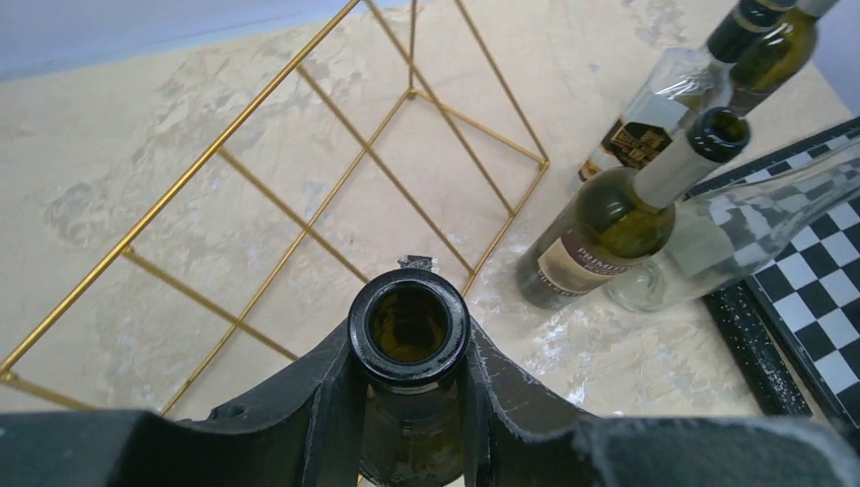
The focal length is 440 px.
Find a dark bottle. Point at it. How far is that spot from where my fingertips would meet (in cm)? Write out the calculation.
Where the fingertips would meet: pixel (413, 318), depth ≈ 14.8 cm
Dark bottle: pixel (607, 232), depth ≈ 30.6 cm
Forward = object depth - fingertip depth = 30.6 - 14.8 = 15.8 cm
Right of the fingertips ≈ 12.8 cm
Down from the fingertips ≈ -3.4 cm
Total distance = √(forward² + right² + down²) = √(15.8² + 12.8² + (-3.4)²) = 20.6 cm
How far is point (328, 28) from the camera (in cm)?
32.6
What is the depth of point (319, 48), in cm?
57.6
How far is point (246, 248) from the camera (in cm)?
47.7
